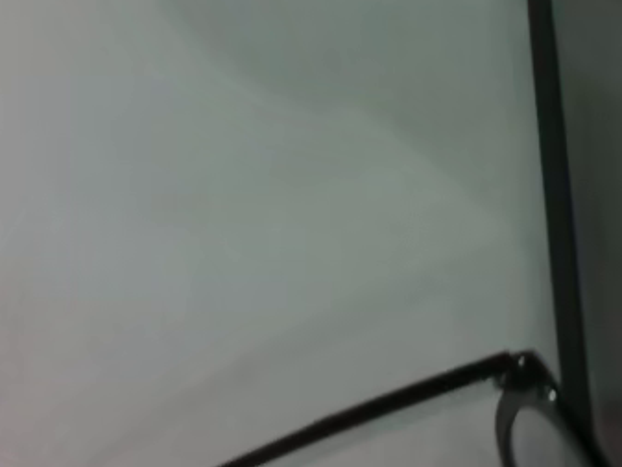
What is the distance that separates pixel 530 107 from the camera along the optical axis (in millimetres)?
280

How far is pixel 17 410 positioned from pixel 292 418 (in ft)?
0.189

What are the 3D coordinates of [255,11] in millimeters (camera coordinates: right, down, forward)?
(-14, -56, 280)

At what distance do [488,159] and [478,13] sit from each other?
42mm

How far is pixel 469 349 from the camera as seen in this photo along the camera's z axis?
25.8 cm

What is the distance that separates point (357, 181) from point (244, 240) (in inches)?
1.21

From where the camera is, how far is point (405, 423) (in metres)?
0.252

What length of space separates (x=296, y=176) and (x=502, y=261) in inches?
2.11

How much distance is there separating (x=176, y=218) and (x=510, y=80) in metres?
0.092

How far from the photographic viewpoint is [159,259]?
0.845ft

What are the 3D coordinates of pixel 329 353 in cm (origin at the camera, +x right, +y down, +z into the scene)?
(0.4, 2.7, 25.4)

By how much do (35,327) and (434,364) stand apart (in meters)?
0.088

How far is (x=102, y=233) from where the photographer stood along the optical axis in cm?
25.8

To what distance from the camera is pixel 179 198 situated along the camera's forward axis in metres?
0.263

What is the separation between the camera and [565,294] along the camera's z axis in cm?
25.9

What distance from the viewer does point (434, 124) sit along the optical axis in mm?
275

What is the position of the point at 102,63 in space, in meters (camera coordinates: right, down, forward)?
(-0.050, -0.041, 0.272)

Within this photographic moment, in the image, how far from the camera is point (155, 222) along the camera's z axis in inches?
10.24
